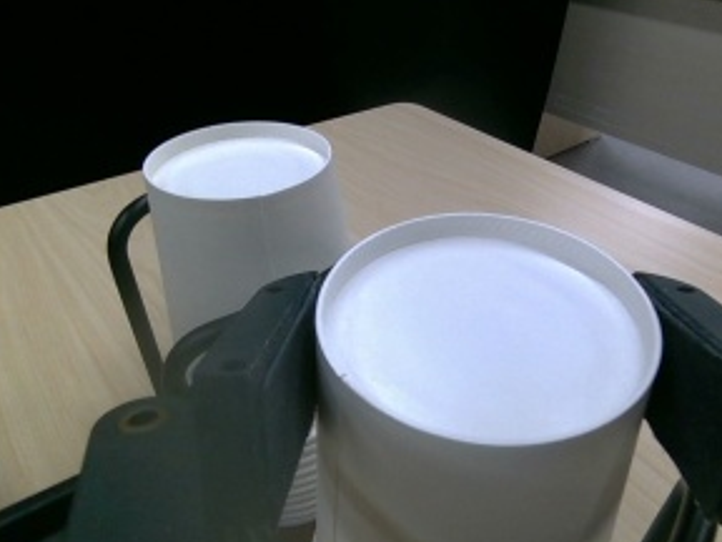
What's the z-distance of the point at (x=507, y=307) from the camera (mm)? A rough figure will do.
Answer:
89 mm
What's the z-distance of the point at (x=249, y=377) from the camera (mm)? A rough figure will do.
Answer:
68 mm
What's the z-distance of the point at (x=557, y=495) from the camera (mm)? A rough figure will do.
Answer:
70 mm
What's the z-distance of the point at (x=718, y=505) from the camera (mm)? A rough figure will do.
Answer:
69 mm
